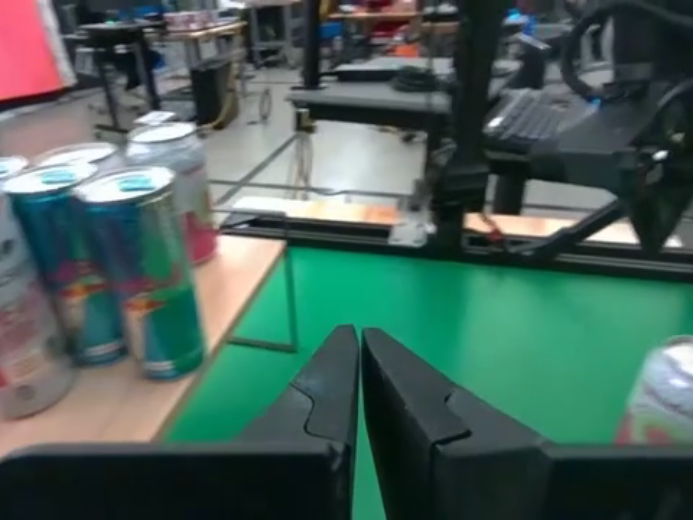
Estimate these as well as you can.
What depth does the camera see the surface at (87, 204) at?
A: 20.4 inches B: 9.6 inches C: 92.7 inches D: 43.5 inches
B

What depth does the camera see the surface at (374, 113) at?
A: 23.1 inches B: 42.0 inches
B

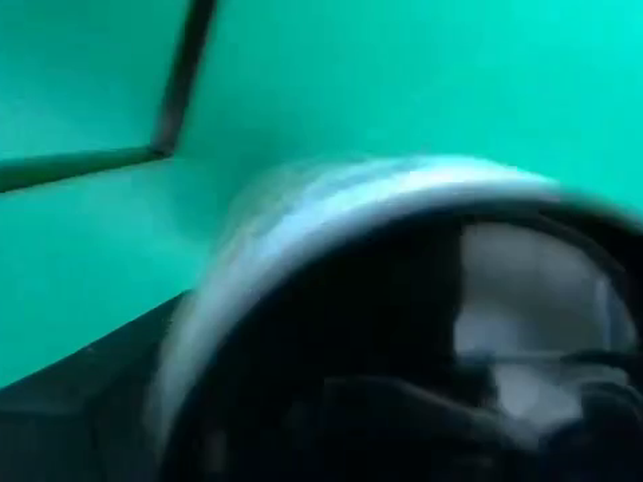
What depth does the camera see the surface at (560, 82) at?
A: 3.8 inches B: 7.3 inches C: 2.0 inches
B

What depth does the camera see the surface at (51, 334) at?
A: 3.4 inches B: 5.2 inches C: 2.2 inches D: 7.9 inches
D

